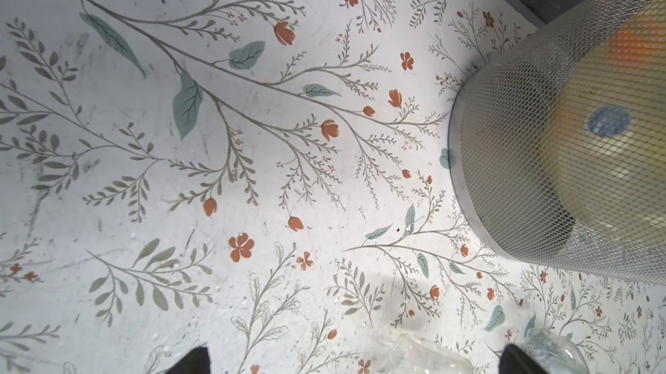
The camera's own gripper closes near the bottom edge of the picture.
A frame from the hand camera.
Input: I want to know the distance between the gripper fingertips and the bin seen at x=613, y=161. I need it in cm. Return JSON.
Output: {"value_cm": 21.0}
